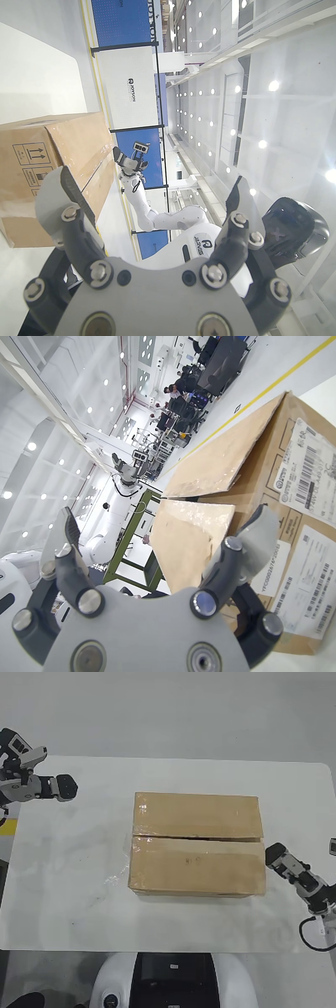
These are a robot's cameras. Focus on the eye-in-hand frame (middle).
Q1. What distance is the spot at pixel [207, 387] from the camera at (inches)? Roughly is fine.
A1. Approx. 120 inches

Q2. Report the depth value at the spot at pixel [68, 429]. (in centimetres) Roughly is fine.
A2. Approx. 470 centimetres

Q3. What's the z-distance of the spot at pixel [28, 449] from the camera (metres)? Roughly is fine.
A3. Approx. 3.91 metres

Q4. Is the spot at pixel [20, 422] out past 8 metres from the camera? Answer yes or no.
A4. No

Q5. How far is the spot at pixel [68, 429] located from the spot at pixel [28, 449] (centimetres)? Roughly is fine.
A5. Approx. 144 centimetres

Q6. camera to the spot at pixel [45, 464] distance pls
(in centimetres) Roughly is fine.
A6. Approx. 461 centimetres

